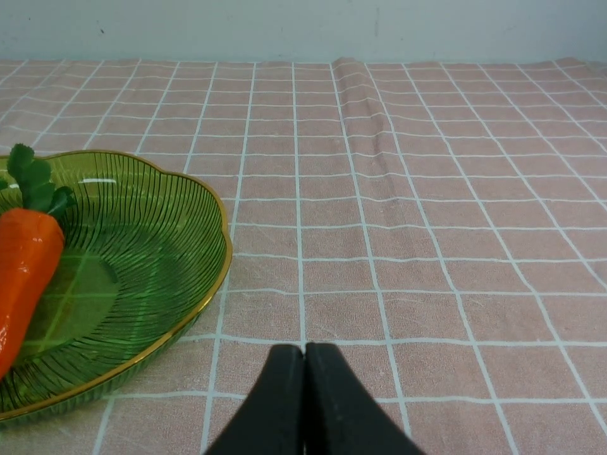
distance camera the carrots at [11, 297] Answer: 28.5cm
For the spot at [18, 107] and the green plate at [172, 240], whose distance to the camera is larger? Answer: the spot at [18, 107]
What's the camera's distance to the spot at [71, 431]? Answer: 25.5cm
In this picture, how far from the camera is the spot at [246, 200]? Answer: 42.2cm
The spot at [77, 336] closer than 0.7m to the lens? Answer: yes
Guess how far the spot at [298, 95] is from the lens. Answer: 58.9cm
